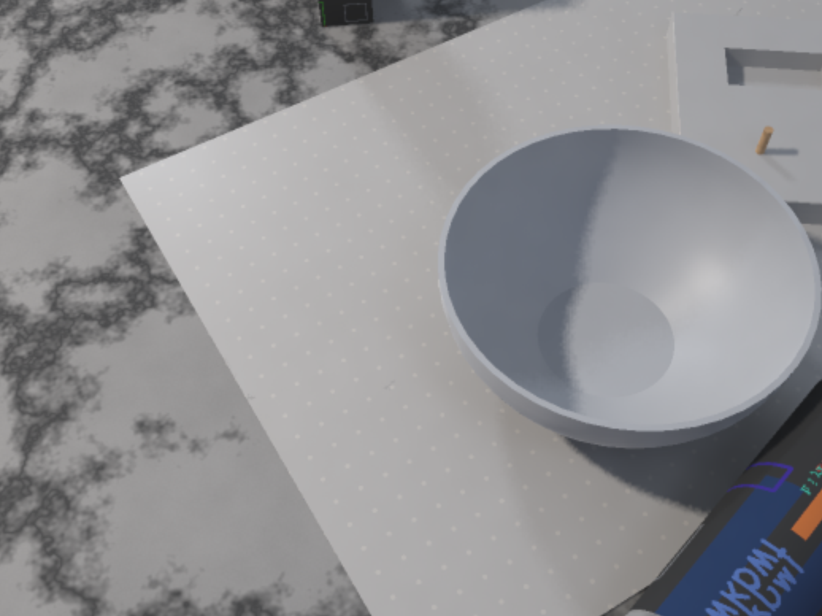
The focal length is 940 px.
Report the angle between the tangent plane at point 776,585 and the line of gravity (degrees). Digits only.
79
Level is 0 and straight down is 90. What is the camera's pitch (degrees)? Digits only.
55
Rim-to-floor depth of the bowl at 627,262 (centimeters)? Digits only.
5
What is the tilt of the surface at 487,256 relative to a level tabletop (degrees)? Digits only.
47
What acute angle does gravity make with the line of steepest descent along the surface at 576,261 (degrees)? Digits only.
60
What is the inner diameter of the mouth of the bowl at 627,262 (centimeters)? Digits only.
14
